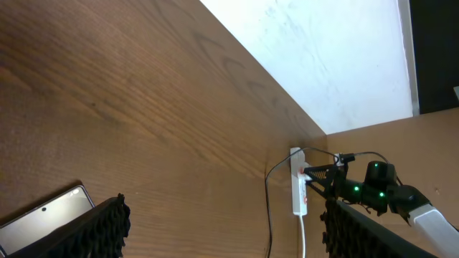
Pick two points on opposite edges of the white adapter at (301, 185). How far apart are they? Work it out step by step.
True span: about 19.6 cm
Endpoints: (300, 151), (303, 215)
Span in pixels = sqrt((303 - 300)^2 + (215 - 151)^2) = 64 px
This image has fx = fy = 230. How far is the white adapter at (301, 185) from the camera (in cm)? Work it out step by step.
Distance = focal length * true span / span in pixels = 230 * 19.6 / 64 = 70.4 cm
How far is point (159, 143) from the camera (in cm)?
36.4
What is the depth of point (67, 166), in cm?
25.9
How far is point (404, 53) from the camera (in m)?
0.660
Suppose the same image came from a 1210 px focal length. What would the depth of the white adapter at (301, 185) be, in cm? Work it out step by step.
Distance = focal length * true span / span in pixels = 1210 * 19.6 / 64 = 370.6 cm
